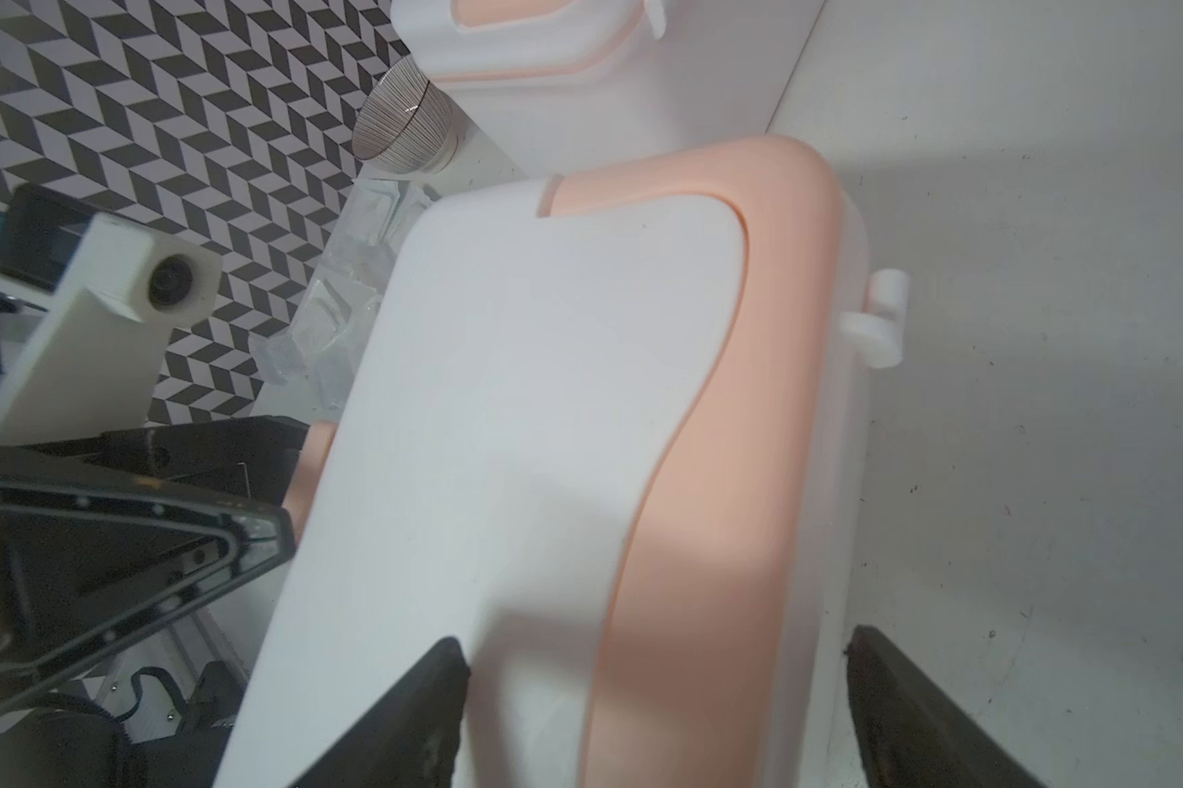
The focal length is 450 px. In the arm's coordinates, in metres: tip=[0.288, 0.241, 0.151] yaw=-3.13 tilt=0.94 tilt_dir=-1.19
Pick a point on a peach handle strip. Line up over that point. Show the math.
Peach handle strip: at (720, 468)
Where the gripper would land: (626, 656)
Offset right in the image ≈ 0.025 m
Offset up in the image ≈ 0.033 m
Image right, in the arm's axes = (cos(yaw), sin(yaw)) = (cos(-3.13), sin(-3.13)) = (-1.000, -0.012)
Image up, in the arm's axes = (-sin(yaw), cos(yaw)) = (0.012, -1.000)
Move = offset right × image right + offset up × image up = 0.025 × (-1.000, -0.012) + 0.033 × (0.012, -1.000) = (-0.025, -0.033) m
New position = tip + move = (0.288, 0.241) + (-0.025, -0.033) = (0.263, 0.208) m
Length of the move = √((-0.025)² + (-0.033)²) = 0.041 m
Lined up already (within 0.02 m)? 0.041 ≥ 0.02, so no
